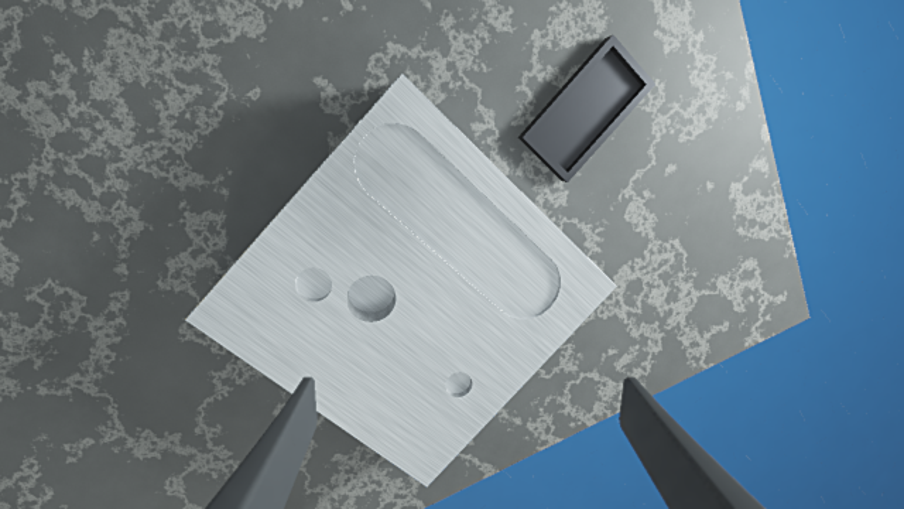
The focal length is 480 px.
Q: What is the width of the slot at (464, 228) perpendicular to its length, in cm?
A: 5.2 centimetres
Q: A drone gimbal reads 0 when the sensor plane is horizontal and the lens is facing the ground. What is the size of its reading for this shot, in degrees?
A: 16°
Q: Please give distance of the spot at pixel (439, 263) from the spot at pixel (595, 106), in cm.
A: 18.2 centimetres
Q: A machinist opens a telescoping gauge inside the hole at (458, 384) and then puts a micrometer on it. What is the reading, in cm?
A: 2.1 centimetres
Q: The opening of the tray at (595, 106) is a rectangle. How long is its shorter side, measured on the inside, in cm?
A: 4.2 centimetres
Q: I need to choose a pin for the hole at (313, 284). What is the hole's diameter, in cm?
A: 2.4 centimetres
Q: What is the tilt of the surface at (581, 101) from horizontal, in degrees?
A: 0°
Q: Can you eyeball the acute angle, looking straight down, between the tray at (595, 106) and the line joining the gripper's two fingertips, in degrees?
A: 49°
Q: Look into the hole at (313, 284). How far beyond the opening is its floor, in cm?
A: 0.6 centimetres
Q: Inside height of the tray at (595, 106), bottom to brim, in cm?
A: 0.8 centimetres
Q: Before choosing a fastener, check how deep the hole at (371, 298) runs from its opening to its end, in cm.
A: 1.9 centimetres
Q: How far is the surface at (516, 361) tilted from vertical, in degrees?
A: 90°
